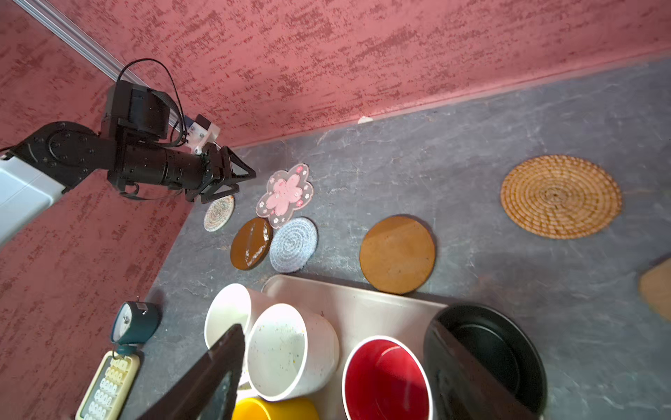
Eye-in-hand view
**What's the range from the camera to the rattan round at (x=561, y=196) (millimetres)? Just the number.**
282

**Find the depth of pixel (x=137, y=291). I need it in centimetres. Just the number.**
65.8

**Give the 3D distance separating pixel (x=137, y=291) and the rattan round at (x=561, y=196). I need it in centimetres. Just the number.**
93.0

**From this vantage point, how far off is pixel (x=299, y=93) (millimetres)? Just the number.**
546

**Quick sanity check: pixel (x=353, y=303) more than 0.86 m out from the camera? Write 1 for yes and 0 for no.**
0

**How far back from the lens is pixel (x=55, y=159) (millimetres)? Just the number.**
262

